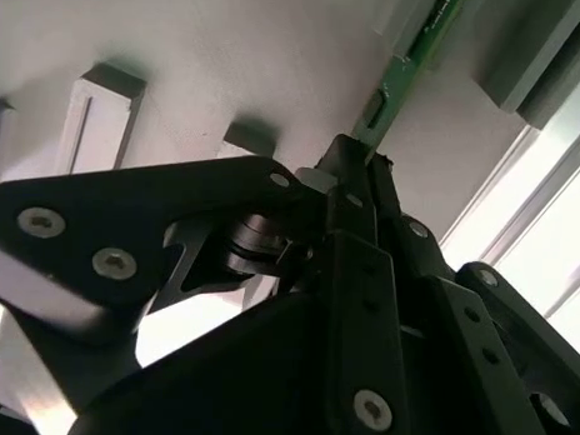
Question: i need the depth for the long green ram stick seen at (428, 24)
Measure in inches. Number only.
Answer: 5.0

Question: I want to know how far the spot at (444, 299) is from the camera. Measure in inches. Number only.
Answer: 3.8

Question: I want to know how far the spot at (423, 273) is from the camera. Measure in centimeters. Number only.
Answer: 11.0

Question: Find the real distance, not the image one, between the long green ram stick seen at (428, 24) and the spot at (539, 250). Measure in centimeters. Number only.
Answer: 11.5

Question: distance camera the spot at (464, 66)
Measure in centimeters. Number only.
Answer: 15.1

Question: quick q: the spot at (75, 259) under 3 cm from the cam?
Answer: No.

